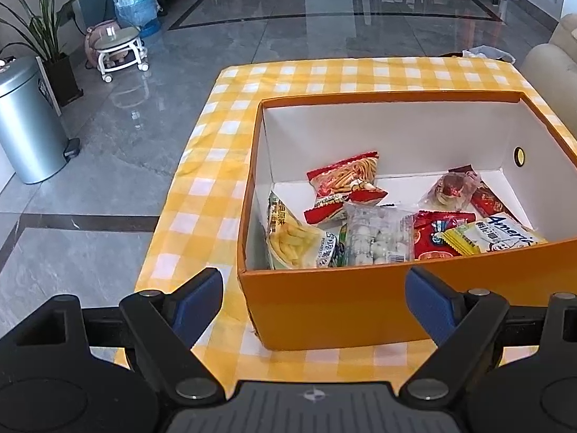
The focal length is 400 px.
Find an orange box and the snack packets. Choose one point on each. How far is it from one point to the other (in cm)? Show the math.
Orange box: pixel (338, 310), depth ≈ 26.4 cm
Snack packets: pixel (391, 220), depth ≈ 34.4 cm
Difference in the image plane ≈ 7.5 cm
Depth difference = 34.4 - 26.4 = 8.0 cm
Distance = √(difference in the image plane² + depth difference²) = √(7.5² + 8.0²) = 11.0 cm
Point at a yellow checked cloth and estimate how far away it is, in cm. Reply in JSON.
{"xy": [365, 75], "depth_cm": 66.5}
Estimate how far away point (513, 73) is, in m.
0.678
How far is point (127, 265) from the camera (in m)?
0.879
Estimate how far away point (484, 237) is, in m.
0.332
